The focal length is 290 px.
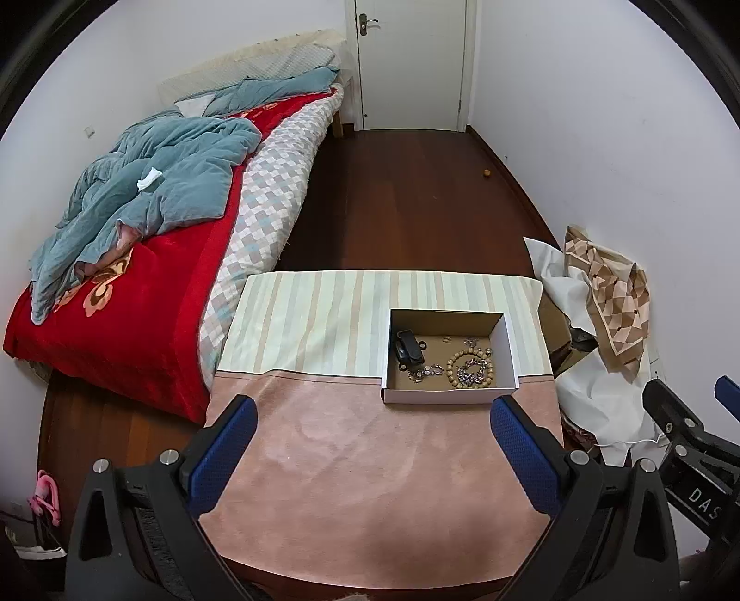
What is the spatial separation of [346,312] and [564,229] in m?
1.117

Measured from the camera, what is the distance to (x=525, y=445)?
80 mm

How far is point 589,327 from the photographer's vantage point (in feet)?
2.283

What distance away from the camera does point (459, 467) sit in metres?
0.340

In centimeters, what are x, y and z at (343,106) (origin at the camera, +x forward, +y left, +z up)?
(179.1, 22.2, 163.0)

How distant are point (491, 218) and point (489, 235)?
142mm

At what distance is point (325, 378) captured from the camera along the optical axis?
1.384 ft

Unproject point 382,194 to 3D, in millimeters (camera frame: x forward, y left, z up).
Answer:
(1420, -54, 634)

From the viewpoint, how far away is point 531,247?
93.8 cm

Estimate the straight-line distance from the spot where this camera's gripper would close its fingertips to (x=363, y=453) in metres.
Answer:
0.278

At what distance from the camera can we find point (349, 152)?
1.738m

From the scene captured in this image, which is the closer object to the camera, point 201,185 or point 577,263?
point 201,185

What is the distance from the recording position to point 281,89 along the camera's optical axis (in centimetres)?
127.3

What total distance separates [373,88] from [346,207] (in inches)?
48.33

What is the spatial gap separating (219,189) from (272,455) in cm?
62.3

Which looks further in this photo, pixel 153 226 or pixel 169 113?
pixel 169 113

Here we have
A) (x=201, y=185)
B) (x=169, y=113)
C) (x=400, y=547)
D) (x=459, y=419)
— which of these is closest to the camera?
(x=400, y=547)

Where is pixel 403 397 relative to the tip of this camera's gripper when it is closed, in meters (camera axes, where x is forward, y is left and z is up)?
(0.233, -0.042, -0.076)

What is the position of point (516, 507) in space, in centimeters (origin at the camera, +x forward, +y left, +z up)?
(29.6, -20.5, -27.5)

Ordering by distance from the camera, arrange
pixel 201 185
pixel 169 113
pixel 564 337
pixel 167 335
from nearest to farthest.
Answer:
1. pixel 167 335
2. pixel 201 185
3. pixel 564 337
4. pixel 169 113

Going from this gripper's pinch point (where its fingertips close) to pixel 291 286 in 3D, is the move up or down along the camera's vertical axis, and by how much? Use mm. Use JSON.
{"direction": "up", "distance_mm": 86}

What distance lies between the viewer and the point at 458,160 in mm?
1652

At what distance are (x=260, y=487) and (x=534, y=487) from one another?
0.386m

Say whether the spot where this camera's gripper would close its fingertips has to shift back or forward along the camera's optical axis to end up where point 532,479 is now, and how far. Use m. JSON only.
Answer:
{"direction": "back", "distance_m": 0.059}

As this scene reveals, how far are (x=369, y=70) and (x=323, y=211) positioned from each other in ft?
4.296

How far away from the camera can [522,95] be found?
102.6 centimetres

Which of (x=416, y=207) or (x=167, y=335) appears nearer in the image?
(x=167, y=335)
